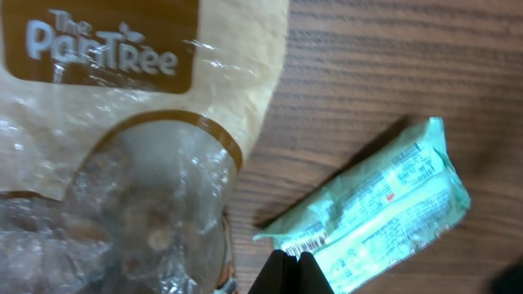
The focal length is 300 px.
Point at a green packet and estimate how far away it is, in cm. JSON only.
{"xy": [384, 209], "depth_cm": 17.1}
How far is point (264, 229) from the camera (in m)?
0.187
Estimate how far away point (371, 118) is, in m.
0.185
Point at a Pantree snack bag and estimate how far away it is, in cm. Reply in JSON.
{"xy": [140, 75], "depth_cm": 12.6}
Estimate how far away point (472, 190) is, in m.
0.222
